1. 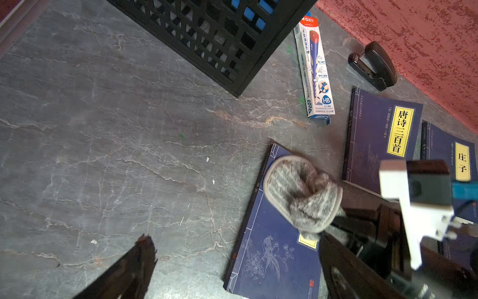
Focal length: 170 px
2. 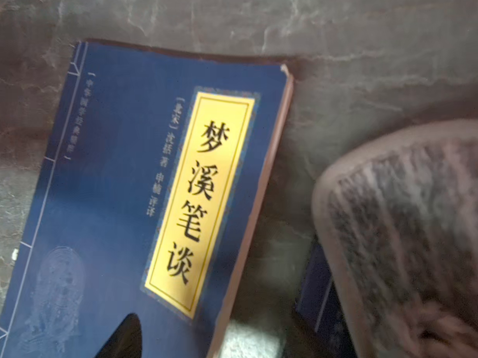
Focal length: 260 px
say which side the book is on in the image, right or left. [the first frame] Right
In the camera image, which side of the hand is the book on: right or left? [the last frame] Left
